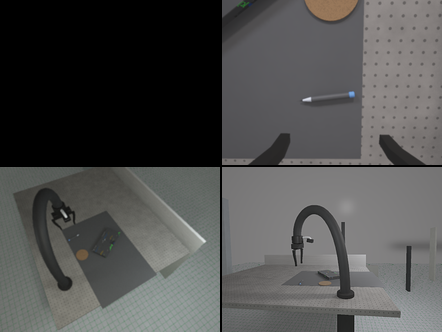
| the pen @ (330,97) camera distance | 27.1 centimeters |
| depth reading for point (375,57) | 27.3 centimeters |
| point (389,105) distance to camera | 28.5 centimeters |
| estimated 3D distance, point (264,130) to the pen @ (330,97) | 13.7 centimeters |
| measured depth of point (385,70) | 27.6 centimeters |
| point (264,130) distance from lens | 29.0 centimeters |
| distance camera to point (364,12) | 26.2 centimeters |
